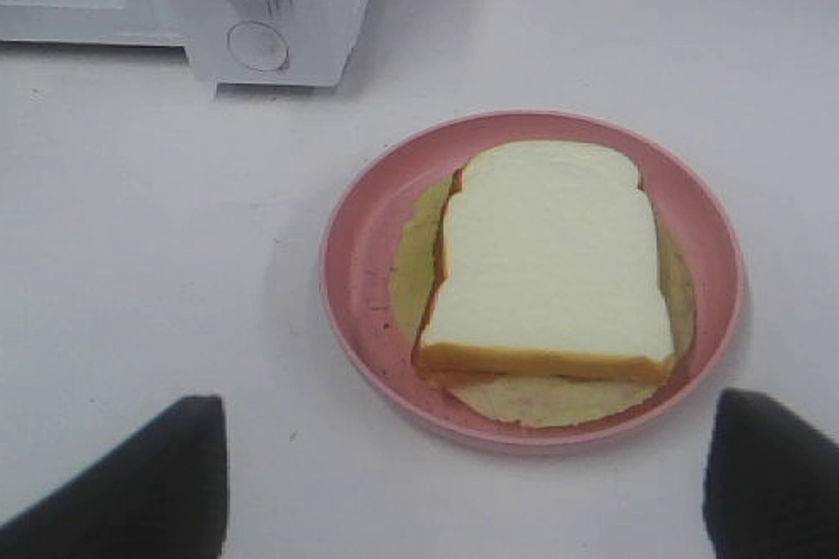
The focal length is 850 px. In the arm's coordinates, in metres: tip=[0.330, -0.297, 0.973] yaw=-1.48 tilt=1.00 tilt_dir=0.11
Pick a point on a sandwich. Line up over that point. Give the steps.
Sandwich: pixel (548, 259)
Spot straight below the gripper: below the image
Error right in the image ≈ 0.039 m
Error up in the image ≈ 0.180 m
Image right, in the arm's axes = (cos(yaw), sin(yaw)) = (cos(-1.48), sin(-1.48)) = (0.091, -0.996)
Image up, in the arm's axes = (-sin(yaw), cos(yaw)) = (0.996, 0.091)
Move = error right · image right + error up · image up = 0.039 · (0.091, -0.996) + 0.180 · (0.996, 0.091) = (0.183, -0.022) m
New position = tip + move = (0.330, -0.297) + (0.183, -0.022) = (0.513, -0.319) m
Length of the move = √(0.183² + (-0.022)²) = 0.184 m
Lined up before the move (within 0.02 m)? 0.184 ≥ 0.02, so no
